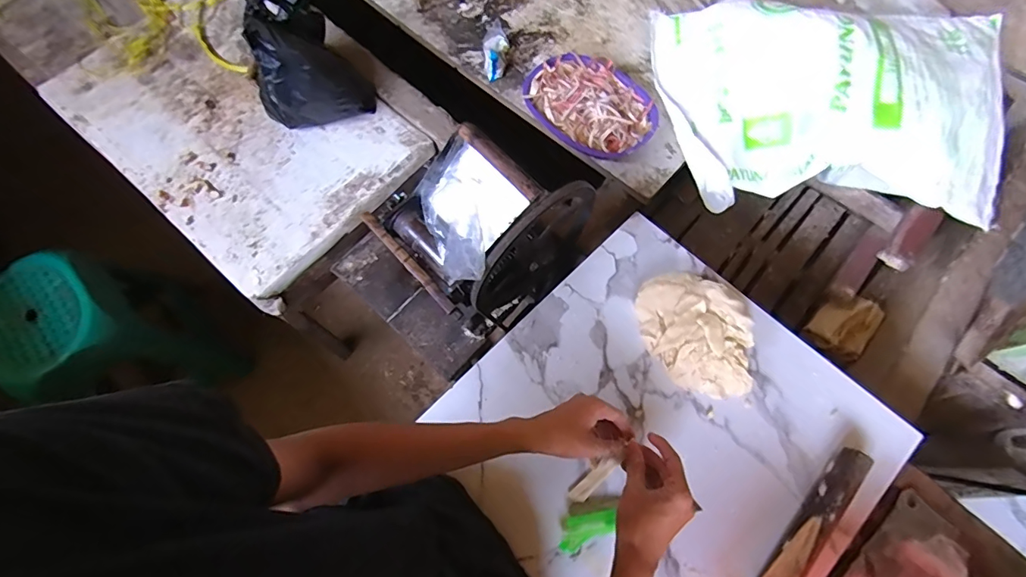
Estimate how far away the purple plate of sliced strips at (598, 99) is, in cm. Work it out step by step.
Endpoints: (541, 63), (643, 145)
Actual size: about 28.7 cm
Size in the image = sqrt((643 - 541)^2 + (145 - 63)^2) = 131 px
Focal length: about 470 px
Distance from the camera = focal length * actual size / size in the image = 470 * 28.7 / 131 = 103.0 cm
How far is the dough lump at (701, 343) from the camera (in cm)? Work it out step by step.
Endpoints: (694, 273), (694, 391)
Actual size: about 16.5 cm
Size in the image = 391 - 273 = 118 px
Distance from the camera = focal length * actual size / size in the image = 470 * 16.5 / 118 = 65.7 cm
